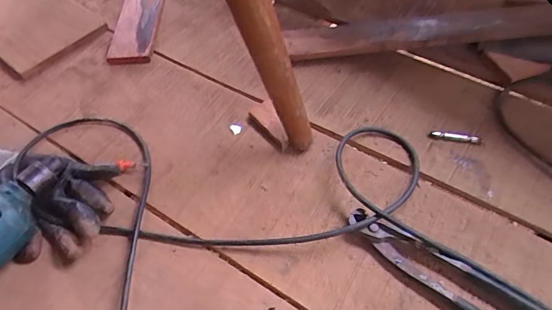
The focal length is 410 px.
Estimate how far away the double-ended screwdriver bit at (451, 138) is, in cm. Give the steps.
Endpoints: (428, 133), (480, 141)
Actual span ≈ 6.2 cm
Apparent span = sqrt((480 - 428)^2 + (141 - 133)^2) = 53 px
Distance from the camera = focal length * actual span / apparent span = 410 * 6.2 / 53 = 48.0 cm
